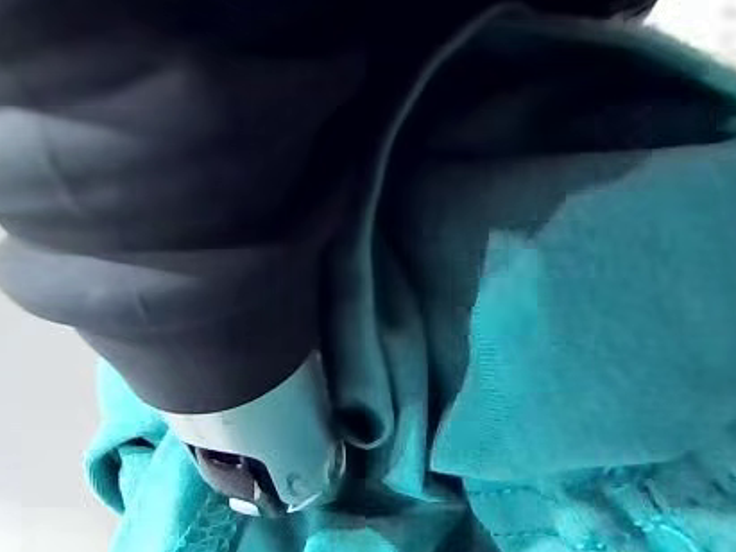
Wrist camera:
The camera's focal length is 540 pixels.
the spot at pixel (670, 208) depth from viewpoint ... 7.1 cm
estimated depth of the spot at pixel (194, 382) ... 7.3 cm
the spot at pixel (726, 484) distance to camera ... 7.5 cm
depth at the spot at pixel (597, 443) ... 7.2 cm
measured depth of the spot at pixel (513, 4) ... 7.1 cm
